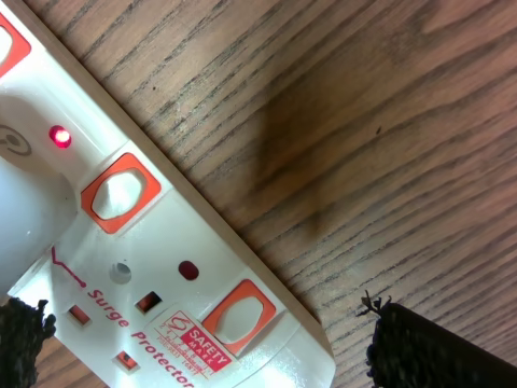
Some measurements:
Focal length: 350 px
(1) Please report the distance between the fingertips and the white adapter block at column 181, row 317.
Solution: 19 mm
